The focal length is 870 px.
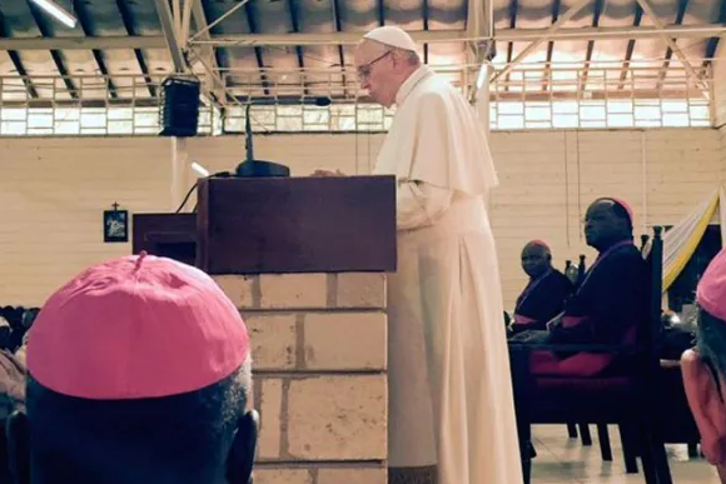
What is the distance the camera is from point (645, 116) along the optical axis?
34.5 ft

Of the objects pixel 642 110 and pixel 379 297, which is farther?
pixel 642 110

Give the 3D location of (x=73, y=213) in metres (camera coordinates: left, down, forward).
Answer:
(3.55, -0.35, 10.69)

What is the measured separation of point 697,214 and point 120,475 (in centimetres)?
854

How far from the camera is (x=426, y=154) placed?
217 centimetres

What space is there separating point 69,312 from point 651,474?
10.6 ft

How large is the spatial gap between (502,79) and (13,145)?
613 centimetres

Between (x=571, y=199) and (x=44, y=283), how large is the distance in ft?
21.0

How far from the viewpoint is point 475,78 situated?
9.28 m

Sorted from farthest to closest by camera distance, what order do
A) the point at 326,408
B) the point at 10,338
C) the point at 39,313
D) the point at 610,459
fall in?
1. the point at 10,338
2. the point at 610,459
3. the point at 326,408
4. the point at 39,313

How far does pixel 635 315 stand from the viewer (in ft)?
10.7

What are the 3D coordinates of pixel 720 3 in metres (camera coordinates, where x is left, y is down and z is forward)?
(-4.10, -2.74, 9.89)

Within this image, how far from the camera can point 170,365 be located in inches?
24.1

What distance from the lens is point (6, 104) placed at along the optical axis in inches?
436

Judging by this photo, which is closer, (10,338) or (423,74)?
(423,74)

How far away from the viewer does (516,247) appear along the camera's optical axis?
10.2 meters

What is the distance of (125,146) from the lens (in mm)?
10851

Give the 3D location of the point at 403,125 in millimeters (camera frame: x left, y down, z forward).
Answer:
(-106, -302, 2254)

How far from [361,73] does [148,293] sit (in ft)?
6.29

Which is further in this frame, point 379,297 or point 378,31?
point 378,31

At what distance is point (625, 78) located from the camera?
10.6 m

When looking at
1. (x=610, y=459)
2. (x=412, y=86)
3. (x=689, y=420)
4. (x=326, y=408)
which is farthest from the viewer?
(x=610, y=459)

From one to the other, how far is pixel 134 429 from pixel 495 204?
32.4ft
